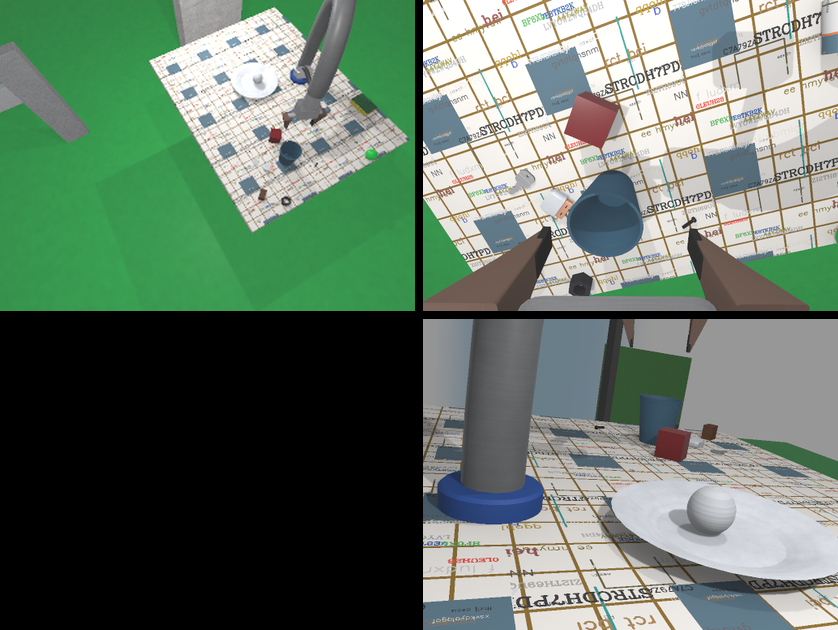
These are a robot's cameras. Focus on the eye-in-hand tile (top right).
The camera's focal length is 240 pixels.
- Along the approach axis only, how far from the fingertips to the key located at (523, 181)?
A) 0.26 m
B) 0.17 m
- B
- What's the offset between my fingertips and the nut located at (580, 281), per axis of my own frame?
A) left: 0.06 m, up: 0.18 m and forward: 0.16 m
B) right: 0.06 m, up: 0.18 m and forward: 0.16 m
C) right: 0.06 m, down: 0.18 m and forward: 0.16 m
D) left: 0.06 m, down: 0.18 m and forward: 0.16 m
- D
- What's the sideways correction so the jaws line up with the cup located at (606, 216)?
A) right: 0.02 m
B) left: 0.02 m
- B
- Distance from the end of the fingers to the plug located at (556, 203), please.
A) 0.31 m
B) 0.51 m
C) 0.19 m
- C
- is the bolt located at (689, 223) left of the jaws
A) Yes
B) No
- B
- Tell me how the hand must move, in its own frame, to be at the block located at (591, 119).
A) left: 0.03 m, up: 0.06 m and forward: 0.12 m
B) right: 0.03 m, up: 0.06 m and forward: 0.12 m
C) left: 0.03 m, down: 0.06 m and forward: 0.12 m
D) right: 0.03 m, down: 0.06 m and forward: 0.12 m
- A
